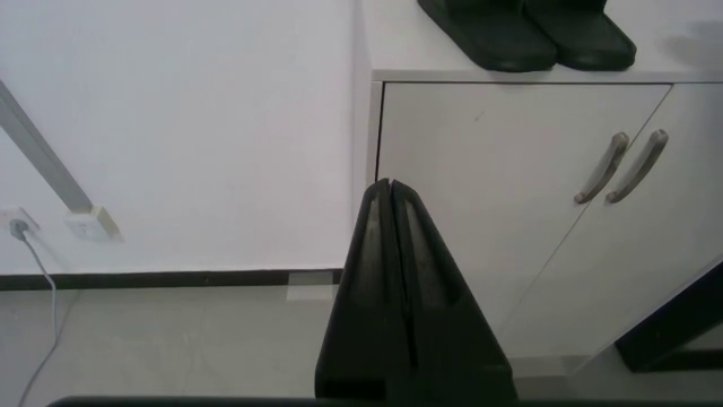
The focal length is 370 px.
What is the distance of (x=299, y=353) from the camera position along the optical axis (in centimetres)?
82.7

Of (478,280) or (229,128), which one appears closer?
(478,280)

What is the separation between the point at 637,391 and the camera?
811 millimetres

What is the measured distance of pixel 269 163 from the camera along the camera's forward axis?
0.650m

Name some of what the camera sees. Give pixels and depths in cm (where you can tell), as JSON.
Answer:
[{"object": "white cabinet", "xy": [475, 158], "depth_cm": 32.3}, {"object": "wall socket", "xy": [17, 226], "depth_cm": 72.3}, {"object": "cable", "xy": [54, 299]}]

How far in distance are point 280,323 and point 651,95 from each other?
2.621 feet

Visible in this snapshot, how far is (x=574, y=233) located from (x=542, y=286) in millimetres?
119

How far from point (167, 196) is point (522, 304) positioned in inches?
25.46

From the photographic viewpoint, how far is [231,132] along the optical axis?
601 mm

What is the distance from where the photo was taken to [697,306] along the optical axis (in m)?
0.657

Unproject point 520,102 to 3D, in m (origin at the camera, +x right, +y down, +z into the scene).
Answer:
(0.127, -0.084, 0.284)

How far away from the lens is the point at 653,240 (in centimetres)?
44.4

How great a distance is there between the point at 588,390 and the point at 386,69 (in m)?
0.893

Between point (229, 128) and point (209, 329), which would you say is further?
point (209, 329)

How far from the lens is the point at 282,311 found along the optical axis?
88.4 cm

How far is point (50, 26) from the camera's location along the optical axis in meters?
0.475

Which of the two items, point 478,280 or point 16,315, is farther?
point 16,315

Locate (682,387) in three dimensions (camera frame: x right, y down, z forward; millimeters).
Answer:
(747, 406, 829)
